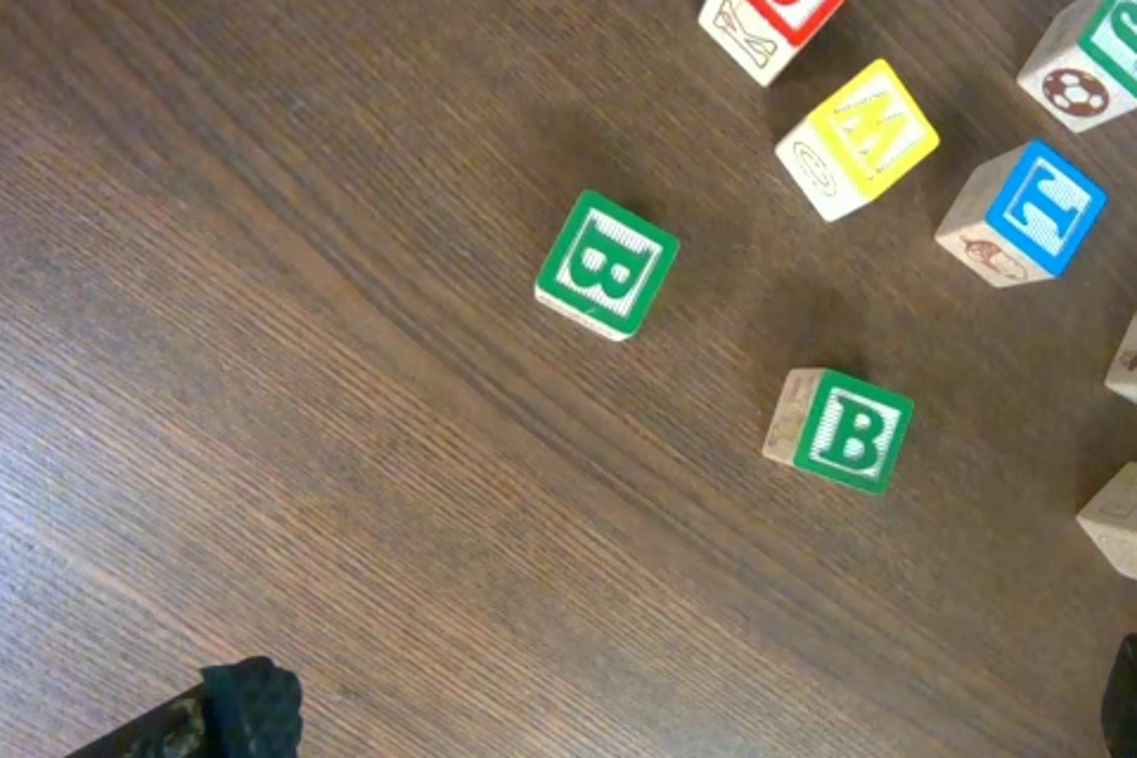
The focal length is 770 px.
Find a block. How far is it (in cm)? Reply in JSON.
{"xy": [863, 138], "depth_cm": 21.6}
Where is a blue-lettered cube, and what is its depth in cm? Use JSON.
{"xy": [1026, 209], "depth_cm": 22.5}
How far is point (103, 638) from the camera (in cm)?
21.6
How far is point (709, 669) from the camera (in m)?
0.249
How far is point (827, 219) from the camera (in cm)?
24.4
